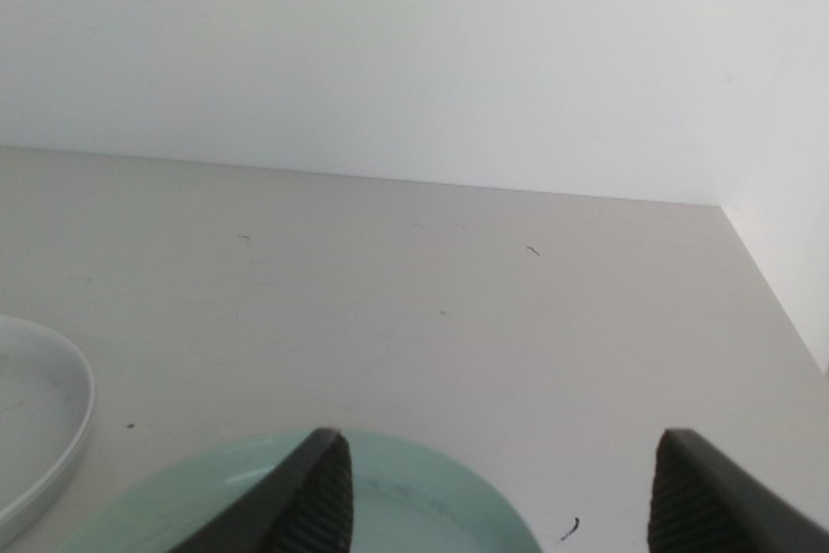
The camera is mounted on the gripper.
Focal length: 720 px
So in this frame, is the gripper off to the right or the left of the white bowl seen at x=27, y=374?
(A) right
(B) left
(A)
If someone slid the mint green bowl seen at x=439, y=522 over to the white bowl seen at x=27, y=374, would it travel up or down in the frame?
(A) up
(B) down
(A)
With the mint green bowl seen at x=439, y=522 as the reference, is the white bowl seen at x=27, y=374 to its left or right in the image?
(A) right
(B) left
(B)
Does forward motion of 30 centimeters put the gripper's fingertips on the near side of the point level with the mint green bowl seen at x=439, y=522?
(A) Yes
(B) No
(B)
